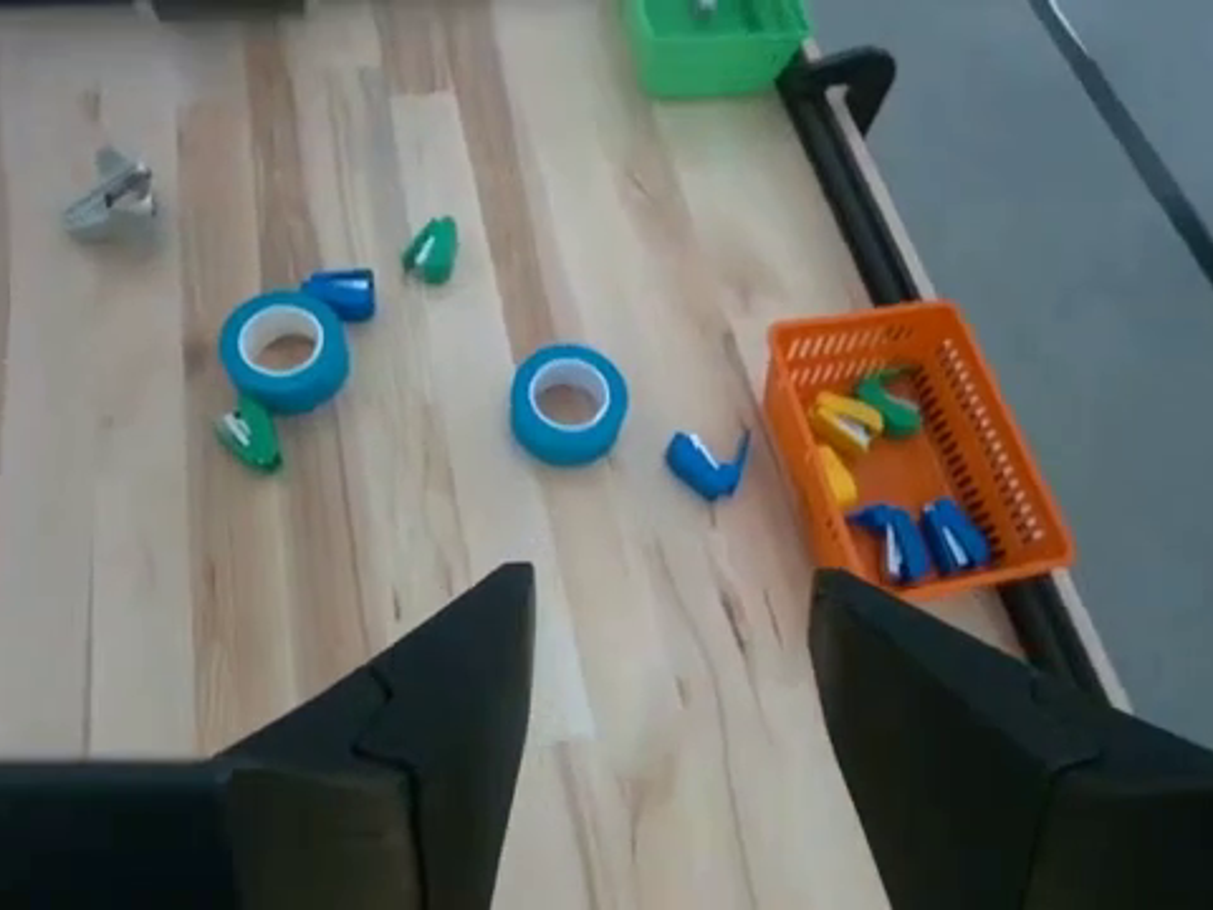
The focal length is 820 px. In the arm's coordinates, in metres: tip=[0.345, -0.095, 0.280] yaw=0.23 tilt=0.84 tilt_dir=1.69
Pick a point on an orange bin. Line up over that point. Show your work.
Orange bin: pixel (918, 473)
Going straight down, the gripper lands at: (541, 793)
Offset right in the picture ≈ 0.203 m
Offset up in the picture ≈ 0.167 m
Picture right, in the arm's axes = (cos(yaw), sin(yaw)) = (cos(0.23), sin(0.23)) = (0.974, 0.228)
Picture up, in the arm's axes = (-sin(yaw), cos(yaw)) = (-0.228, 0.974)
Move = offset right * picture right + offset up * picture up = 0.203 * (0.974, 0.228) + 0.167 * (-0.228, 0.974) = (0.160, 0.209) m
New position = tip + move = (0.345, -0.095) + (0.160, 0.209) = (0.505, 0.114) m
Distance to move = sqrt(0.160^2 + 0.209^2) = 0.263 m
Already lined up (within 0.02 m)? 0.263 >= 0.02, so no
